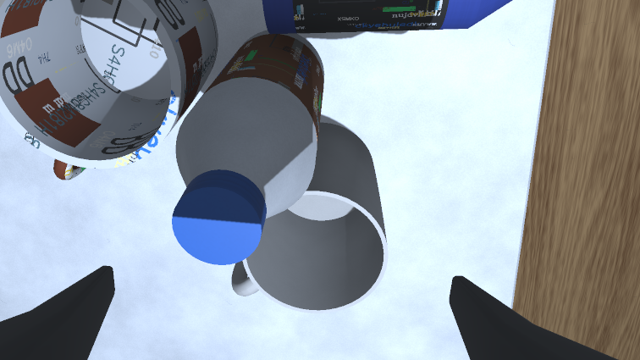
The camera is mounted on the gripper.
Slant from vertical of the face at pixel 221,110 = 25°
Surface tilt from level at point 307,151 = 65°
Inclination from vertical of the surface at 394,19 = 45°
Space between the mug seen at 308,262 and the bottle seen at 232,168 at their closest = 0.005 m
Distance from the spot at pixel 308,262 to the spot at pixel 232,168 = 0.161 m
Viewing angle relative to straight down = 26°
